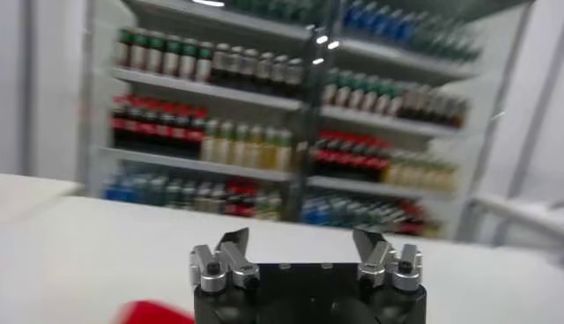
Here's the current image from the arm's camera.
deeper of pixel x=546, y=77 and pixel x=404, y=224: Pixel x=546, y=77.
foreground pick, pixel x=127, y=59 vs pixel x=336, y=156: Pixel x=127, y=59.
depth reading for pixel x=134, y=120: 1.33m.
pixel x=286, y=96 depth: 1.47m.
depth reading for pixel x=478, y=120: 1.58m.
